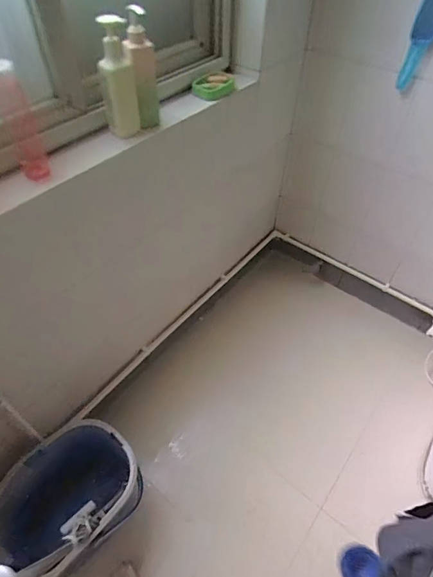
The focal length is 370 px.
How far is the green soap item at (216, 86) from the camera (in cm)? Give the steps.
Endpoints: (191, 91), (235, 83)
Physical size ≈ 13.1 cm
Apparent size = √((235 - 191)² + (91 - 83)²) = 45 px
Distance = focal length · physical size / apparent size = 370 · 13.1 / 45 = 107.7 cm
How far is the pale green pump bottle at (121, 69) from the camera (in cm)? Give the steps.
Endpoints: (107, 14), (126, 138)
Physical size ≈ 29.2 cm
Apparent size = √((126 - 107)² + (138 - 14)²) = 125 px
Distance = focal length · physical size / apparent size = 370 · 29.2 / 125 = 86.4 cm
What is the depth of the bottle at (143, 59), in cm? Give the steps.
Endpoints: (129, 4), (156, 126)
Physical size ≈ 29.8 cm
Apparent size = √((156 - 129)² + (126 - 4)²) = 125 px
Distance = focal length · physical size / apparent size = 370 · 29.8 / 125 = 88.2 cm
